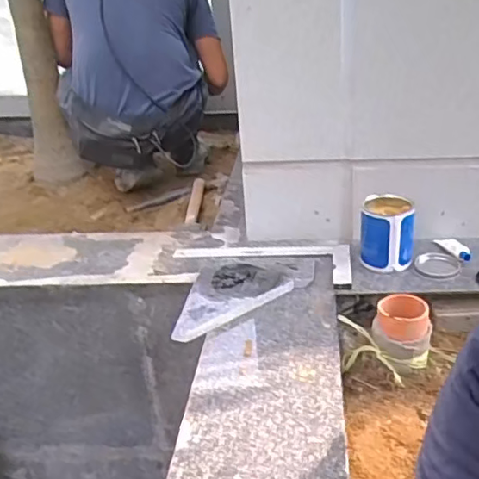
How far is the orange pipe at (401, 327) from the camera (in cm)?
94.9
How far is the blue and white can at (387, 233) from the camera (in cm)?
110.7
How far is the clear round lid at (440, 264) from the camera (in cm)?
110.9
